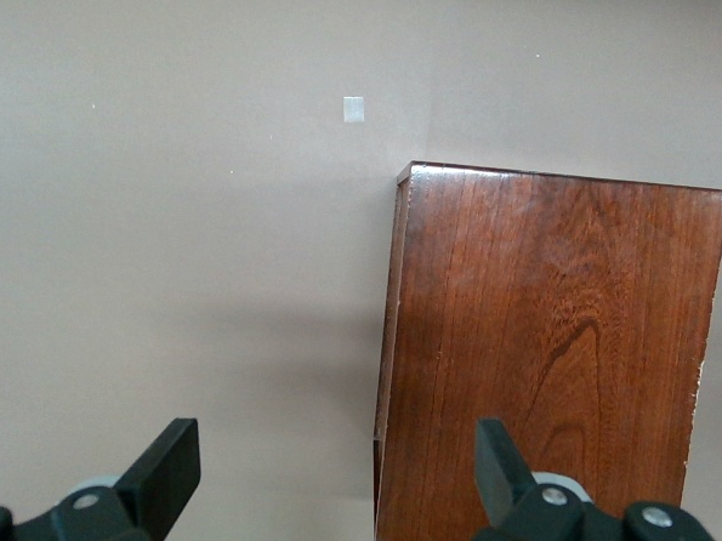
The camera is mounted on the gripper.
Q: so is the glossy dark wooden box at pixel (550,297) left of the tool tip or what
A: no
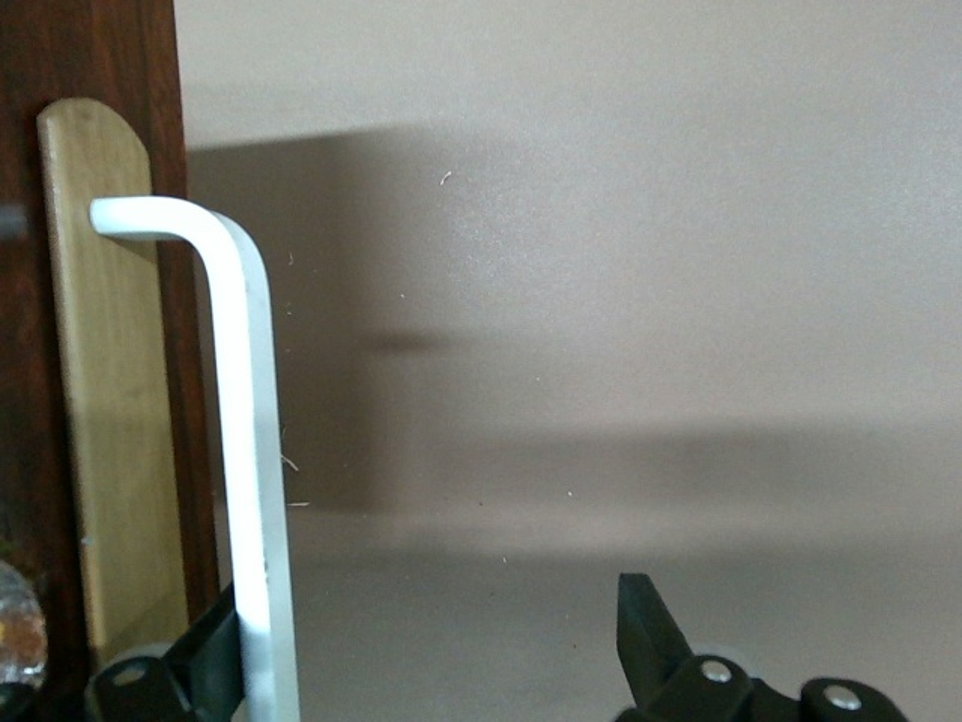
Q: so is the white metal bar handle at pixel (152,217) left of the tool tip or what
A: yes
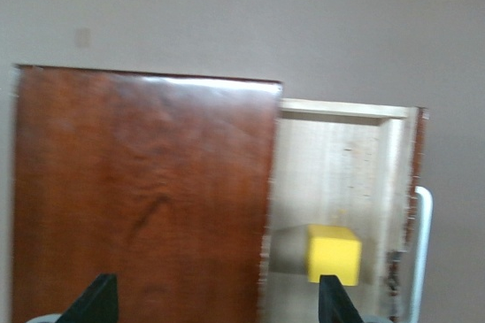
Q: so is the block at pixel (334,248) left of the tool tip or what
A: no
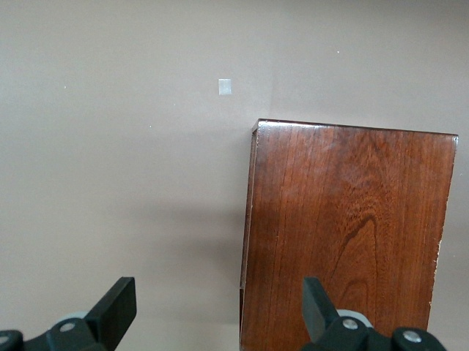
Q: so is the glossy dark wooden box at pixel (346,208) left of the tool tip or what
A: no
